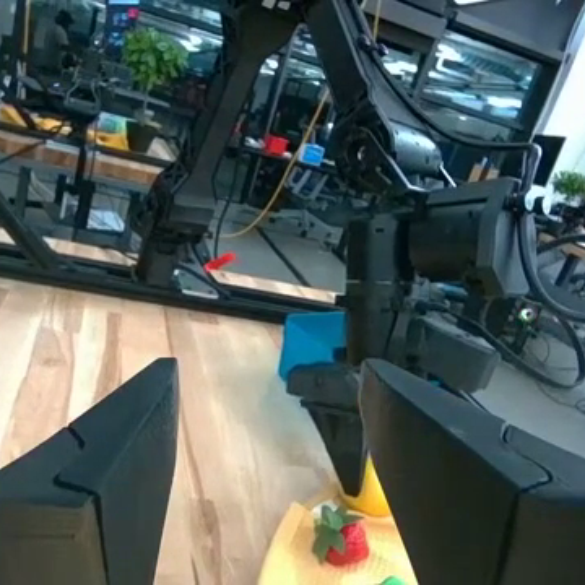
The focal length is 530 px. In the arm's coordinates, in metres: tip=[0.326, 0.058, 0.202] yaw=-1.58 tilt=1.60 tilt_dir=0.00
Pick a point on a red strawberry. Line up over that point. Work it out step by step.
Red strawberry: at (342, 545)
Spot straight below the gripper: below the image
Gap right in the image: about 0.108 m
Gap up in the image: about 0.172 m
Image right, in the arm's axes = (cos(yaw), sin(yaw)) = (cos(-1.58), sin(-1.58)) = (-0.009, -1.000)
Image up, in the arm's axes = (-sin(yaw), cos(yaw)) = (1.000, -0.009)
Move = gap right * image right + gap up * image up = 0.108 * (-0.009, -1.000) + 0.172 * (1.000, -0.009) = (0.171, -0.110) m
Target = tip + move = (0.326, 0.058) + (0.171, -0.110) = (0.497, -0.052) m
Distance to move = sqrt(0.171^2 + (-0.110)^2) = 0.203 m
Lined up to begin with (within 0.02 m)? 0.203 >= 0.02, so no
